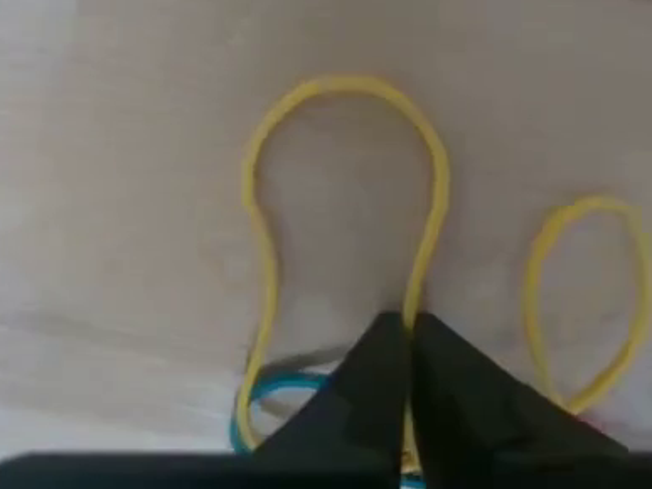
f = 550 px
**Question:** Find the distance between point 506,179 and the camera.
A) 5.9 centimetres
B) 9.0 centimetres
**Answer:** B

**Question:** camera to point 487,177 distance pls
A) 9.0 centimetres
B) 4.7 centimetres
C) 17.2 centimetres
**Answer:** A

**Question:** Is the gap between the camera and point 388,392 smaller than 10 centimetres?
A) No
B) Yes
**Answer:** B

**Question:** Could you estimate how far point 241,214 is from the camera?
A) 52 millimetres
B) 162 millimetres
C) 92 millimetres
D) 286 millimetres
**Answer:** C

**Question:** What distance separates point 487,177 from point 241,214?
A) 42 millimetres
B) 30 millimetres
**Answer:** A

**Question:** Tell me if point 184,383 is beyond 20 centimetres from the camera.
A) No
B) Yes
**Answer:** A

